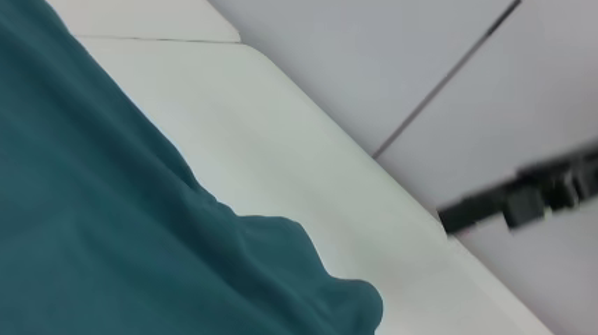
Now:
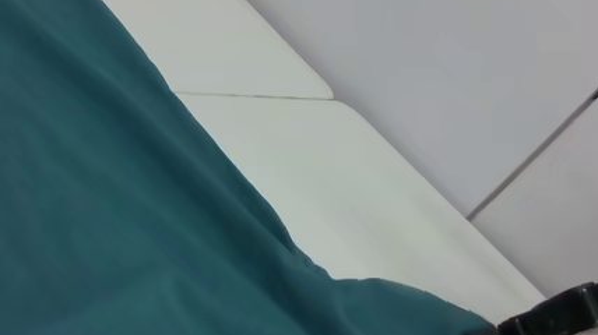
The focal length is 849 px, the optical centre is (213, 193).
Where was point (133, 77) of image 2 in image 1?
[29, 20]
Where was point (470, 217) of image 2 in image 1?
[376, 154]
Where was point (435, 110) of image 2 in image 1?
[339, 51]
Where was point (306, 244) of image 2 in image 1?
[211, 184]
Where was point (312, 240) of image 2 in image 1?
[217, 180]
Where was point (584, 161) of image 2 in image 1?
[480, 96]
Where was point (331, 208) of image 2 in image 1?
[237, 149]
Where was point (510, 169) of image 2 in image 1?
[412, 107]
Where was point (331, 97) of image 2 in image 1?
[238, 40]
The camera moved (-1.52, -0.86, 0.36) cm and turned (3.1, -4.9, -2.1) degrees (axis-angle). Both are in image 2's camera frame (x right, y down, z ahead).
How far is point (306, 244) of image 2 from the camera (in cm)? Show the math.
In image 1: (211, 184)
Lens distortion: small
With the camera's turn undone = (211, 184) rotated by (-3.1, 4.9, 2.1) degrees = (283, 231)
Parallax in x = 283 - 306 = -23 px
Pixels from centre = 283 - 213 = 70 px
Depth = (focal length * move right - pixels from centre * move ahead) / parallax = (849 * (-1.52) - 70 * 0.36) / (-23) = (-1290.48 - 25.2) / (-23) = -1315.68 / (-23) = 57.2 cm
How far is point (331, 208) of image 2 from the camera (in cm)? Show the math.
In image 1: (237, 149)
Lens distortion: small
With the camera's turn undone = (237, 149) rotated by (-3.1, 4.9, 2.1) degrees = (311, 197)
Parallax in x = 311 - 331 = -20 px
Pixels from centre = 311 - 213 = 98 px
Depth = (focal length * move right - pixels from centre * move ahead) / parallax = (849 * (-1.52) - 98 * 0.36) / (-20) = (-1290.48 - 35.28) / (-20) = -1325.76 / (-20) = 66.3 cm
